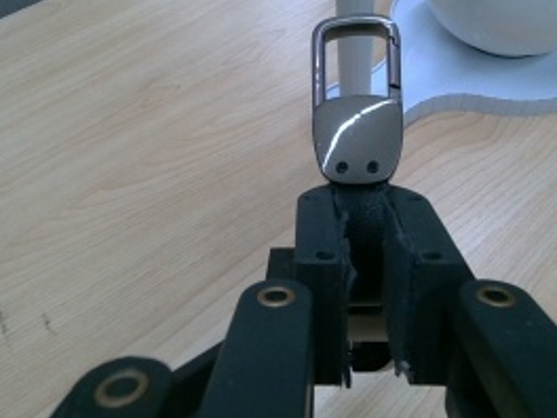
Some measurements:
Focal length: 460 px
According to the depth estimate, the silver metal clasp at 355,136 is 10.7 centimetres from the camera.
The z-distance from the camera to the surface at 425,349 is 8.0 centimetres.
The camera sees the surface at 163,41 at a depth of 37.9 centimetres.
